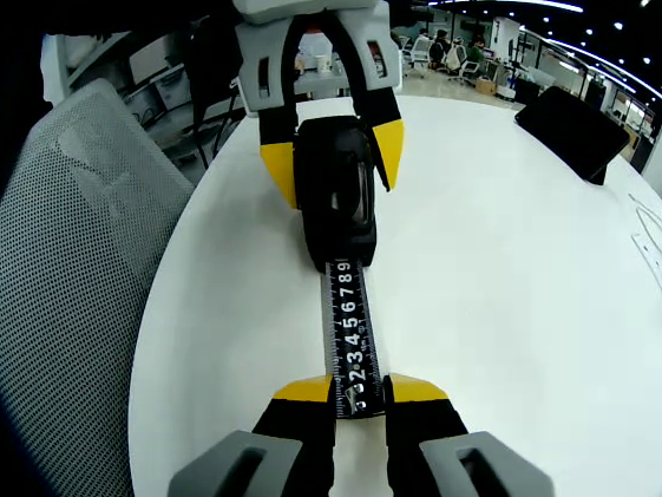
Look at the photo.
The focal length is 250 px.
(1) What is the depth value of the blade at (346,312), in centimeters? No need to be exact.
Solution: 14 centimeters.
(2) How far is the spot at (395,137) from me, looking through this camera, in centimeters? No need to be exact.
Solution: 14 centimeters.
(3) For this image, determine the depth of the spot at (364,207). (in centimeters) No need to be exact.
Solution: 14 centimeters.
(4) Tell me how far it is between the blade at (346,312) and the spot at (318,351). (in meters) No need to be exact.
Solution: 0.03 meters.
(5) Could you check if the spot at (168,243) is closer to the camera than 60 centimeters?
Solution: Yes.
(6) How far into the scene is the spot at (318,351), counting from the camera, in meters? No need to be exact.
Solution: 0.13 meters.
